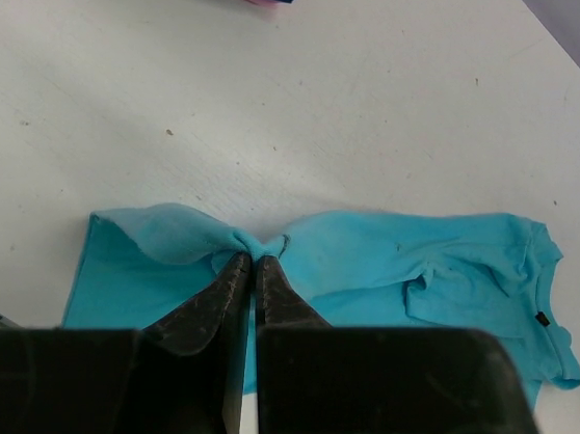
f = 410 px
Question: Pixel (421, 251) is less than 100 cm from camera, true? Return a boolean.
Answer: true

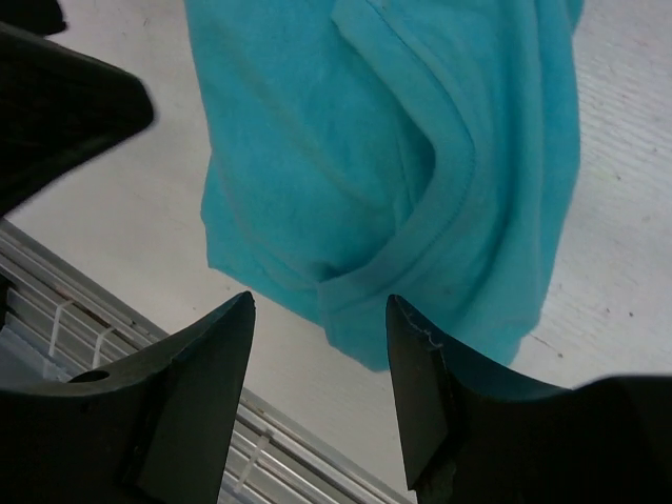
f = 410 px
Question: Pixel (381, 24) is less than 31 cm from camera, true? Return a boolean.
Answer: true

